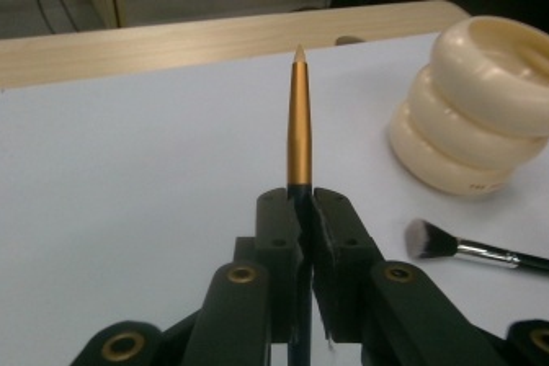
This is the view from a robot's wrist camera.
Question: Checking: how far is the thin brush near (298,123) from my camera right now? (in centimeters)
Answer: About 8.9 cm.

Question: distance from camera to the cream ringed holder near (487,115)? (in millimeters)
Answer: Roughly 216 mm.

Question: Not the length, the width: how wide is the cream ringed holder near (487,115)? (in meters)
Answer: About 0.095 m.

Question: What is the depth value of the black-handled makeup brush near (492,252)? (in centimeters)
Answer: It's 23.8 cm away.

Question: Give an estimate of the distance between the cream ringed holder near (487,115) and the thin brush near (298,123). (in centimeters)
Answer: Around 18.3 cm, point to point.

